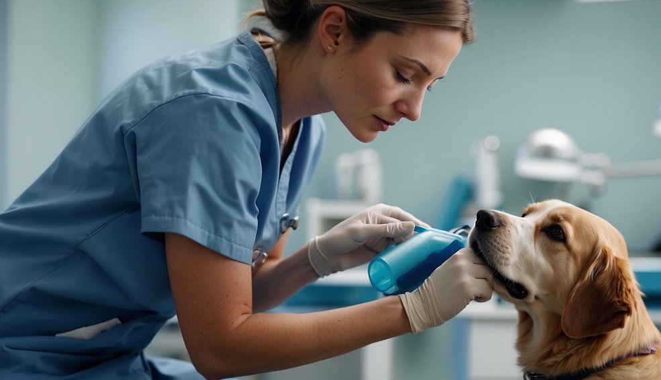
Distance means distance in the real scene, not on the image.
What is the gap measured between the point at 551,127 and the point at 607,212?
43 centimetres

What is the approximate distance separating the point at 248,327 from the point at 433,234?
385 mm

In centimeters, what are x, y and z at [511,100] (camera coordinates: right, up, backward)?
(80, 39, -275)

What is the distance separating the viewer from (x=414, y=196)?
285 centimetres

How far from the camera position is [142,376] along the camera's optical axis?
1.07 metres

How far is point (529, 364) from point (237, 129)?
672 millimetres

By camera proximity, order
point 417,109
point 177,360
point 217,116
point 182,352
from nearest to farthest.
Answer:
point 217,116 → point 417,109 → point 177,360 → point 182,352

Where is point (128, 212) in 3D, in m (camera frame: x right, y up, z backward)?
(-0.30, -0.03, -0.95)

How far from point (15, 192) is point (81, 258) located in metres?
1.70

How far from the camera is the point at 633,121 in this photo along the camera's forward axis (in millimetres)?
2620

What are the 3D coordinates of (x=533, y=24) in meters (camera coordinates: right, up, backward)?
(0.89, 0.72, -2.73)

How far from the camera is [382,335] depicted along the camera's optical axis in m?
0.93

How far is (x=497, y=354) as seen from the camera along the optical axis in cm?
207

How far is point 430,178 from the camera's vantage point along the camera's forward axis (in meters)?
2.84

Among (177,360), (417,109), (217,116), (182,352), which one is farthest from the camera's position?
(182,352)

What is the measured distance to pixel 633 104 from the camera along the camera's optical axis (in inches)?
103

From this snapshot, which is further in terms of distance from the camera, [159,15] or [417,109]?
[159,15]

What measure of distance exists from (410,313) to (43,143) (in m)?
2.11

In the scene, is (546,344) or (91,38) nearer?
(546,344)

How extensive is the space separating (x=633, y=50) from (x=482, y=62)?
0.62 metres

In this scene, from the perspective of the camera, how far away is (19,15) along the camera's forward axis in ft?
7.90

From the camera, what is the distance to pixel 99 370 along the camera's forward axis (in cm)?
100
